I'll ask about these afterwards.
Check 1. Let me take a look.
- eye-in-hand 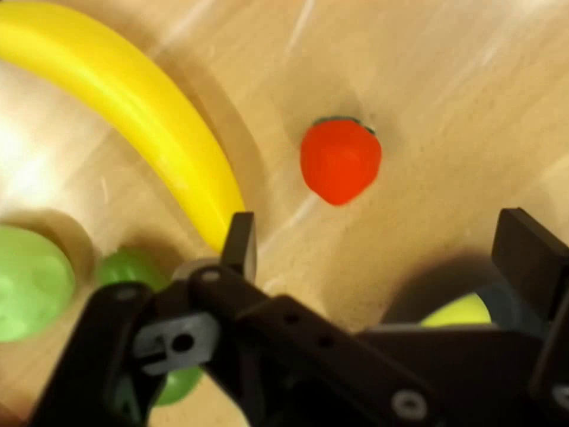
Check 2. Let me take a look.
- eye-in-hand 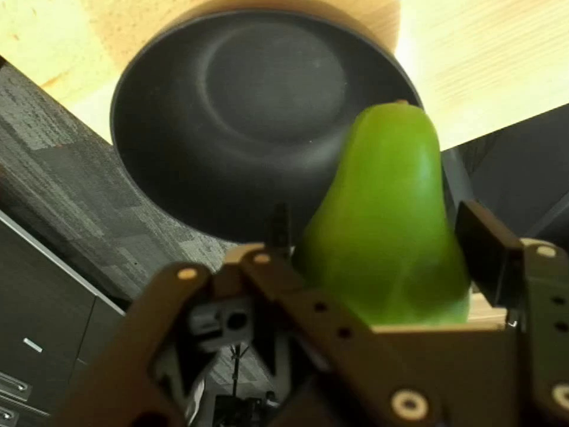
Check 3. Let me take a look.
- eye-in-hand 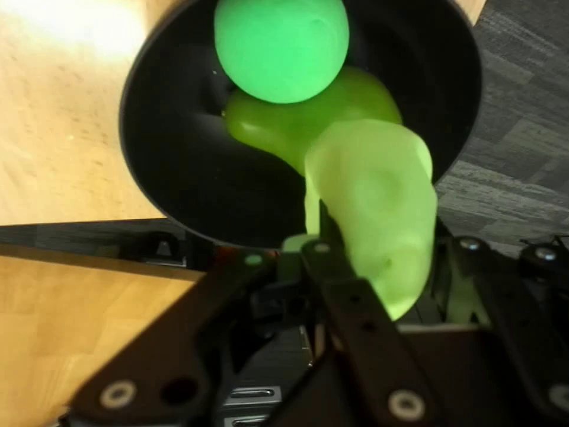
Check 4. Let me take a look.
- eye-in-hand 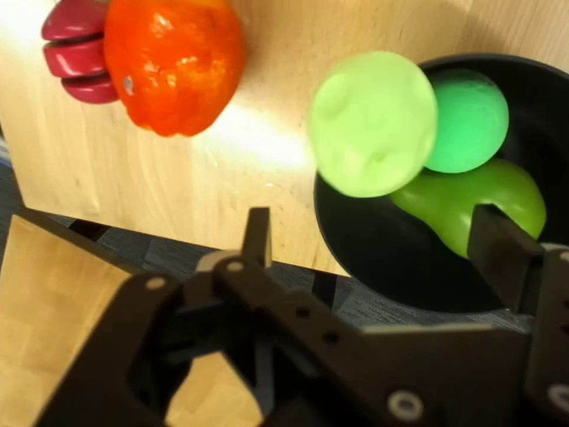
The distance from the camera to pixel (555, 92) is 22.3cm.
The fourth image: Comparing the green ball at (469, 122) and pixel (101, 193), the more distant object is pixel (101, 193).
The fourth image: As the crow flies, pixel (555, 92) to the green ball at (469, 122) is 4.9cm.
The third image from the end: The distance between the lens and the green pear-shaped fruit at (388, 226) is 13.7cm.
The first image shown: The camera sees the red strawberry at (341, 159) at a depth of 23.1cm.
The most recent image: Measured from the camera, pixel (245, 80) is 30.6cm away.
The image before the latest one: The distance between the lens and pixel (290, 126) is 23.3cm.
